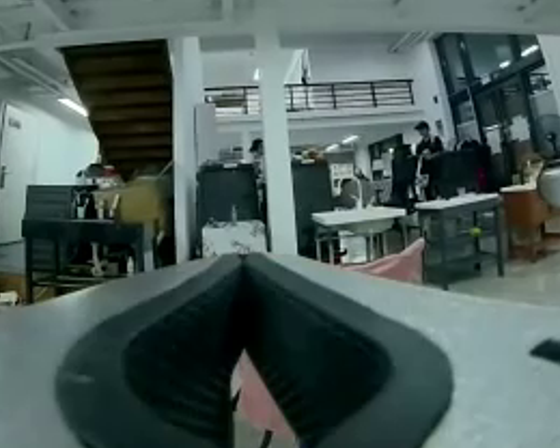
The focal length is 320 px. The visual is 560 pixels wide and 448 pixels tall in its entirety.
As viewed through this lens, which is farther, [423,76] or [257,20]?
[423,76]

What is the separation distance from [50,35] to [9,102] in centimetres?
207.4

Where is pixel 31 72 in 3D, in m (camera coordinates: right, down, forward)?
(-3.185, -1.686, 3.118)

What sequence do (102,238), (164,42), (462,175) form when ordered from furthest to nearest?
(462,175)
(164,42)
(102,238)

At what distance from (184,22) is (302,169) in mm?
1959

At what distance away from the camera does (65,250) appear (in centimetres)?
281.4

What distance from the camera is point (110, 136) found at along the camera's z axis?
13.927ft

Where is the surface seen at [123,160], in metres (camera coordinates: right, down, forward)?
(-2.362, -0.847, 4.593)

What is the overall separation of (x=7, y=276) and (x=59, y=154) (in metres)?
3.32

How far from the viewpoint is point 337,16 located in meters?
2.95

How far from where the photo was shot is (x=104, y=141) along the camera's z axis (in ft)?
14.04

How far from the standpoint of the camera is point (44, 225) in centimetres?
223.6

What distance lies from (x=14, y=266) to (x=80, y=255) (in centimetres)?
102.7

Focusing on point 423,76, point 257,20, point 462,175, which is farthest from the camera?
point 423,76

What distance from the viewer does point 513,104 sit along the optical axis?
5.07m

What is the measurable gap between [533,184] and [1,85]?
7.02 metres

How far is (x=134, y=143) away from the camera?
14.441 ft

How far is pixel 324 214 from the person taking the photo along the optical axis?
3220 millimetres

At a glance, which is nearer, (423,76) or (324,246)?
(324,246)

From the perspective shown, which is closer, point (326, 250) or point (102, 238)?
point (102, 238)

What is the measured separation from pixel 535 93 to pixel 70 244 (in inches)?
272.95

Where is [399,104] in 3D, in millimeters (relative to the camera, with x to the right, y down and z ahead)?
(2288, -2078, 5714)

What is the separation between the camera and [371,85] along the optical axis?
18.908ft
